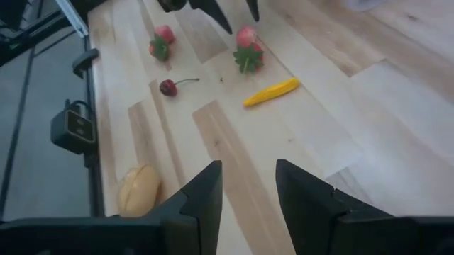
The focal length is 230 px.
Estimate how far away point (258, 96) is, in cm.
26.7
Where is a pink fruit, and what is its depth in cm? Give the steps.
Pixel: (246, 35)
Endpoints: (236, 36), (256, 36)
Apparent size = 256 - 236 = 20 px
Real size ≈ 2.7 cm
Depth = focal length · real size / apparent size = 230 · 2.7 / 20 = 31.1 cm
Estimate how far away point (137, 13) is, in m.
0.491
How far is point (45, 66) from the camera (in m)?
0.514
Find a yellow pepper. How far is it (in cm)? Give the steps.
Pixel: (282, 88)
Endpoints: (243, 102), (299, 81)
Apparent size = √((299 - 243)² + (102 - 81)²) = 60 px
Real size ≈ 6.8 cm
Depth = focal length · real size / apparent size = 230 · 6.8 / 60 = 26.1 cm
